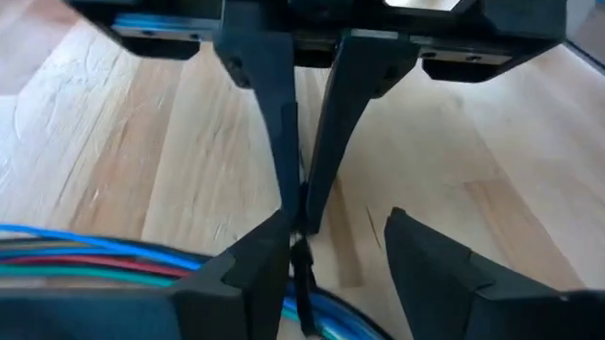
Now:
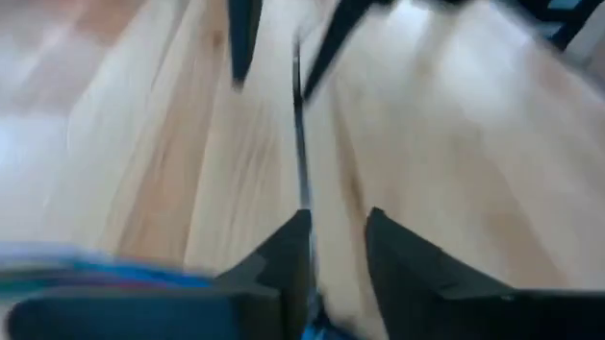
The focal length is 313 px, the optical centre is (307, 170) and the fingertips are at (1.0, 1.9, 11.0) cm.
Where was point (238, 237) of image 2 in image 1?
[199, 221]
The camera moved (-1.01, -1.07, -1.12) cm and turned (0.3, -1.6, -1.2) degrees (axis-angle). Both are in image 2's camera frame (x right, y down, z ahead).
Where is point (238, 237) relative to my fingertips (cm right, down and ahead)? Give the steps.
Same point in image 1: (199, 221)
Lens distortion: small
Corrected for the turn = (199, 221) rotated by (-0.3, 1.6, 1.2) degrees = (208, 220)
Disparity in x = 208 - 238 = -30 px
Pixels from centre = 208 - 307 = -99 px
Depth = (focal length * move right - pixels from centre * move ahead) / disparity = (313 * (-1.01) - (-99) * (-1.12)) / (-30) = (-316.13 - 110.88) / (-30) = -427.01 / (-30) = 14.2 cm
Right of the camera = (x - centre x) * depth / focal length = (238 - 307) * 14.2 / 313 = -3.1 cm
Down from the camera = (y - centre y) * depth / focal length = (237 - 170) * 14.2 / 313 = 3.0 cm
Offset = (right, down, depth) - fingertips = (-3.1, 3.0, 14.2) - (1.0, 1.9, 11.0) = (-4.1, 1.1, 3.2) cm
Would the fingertips close on that exact spot? no
